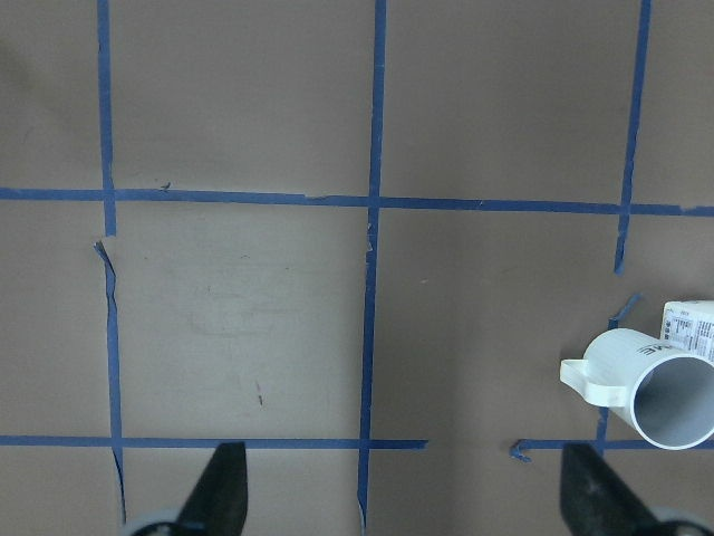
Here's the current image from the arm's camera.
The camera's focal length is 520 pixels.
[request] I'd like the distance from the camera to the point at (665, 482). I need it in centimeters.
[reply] 54
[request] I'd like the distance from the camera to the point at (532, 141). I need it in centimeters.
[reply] 48
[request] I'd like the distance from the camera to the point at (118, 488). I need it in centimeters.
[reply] 51
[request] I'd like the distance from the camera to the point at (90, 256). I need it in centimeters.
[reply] 48
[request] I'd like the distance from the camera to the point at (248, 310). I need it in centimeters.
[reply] 49
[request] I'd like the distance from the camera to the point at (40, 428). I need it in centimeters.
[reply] 50
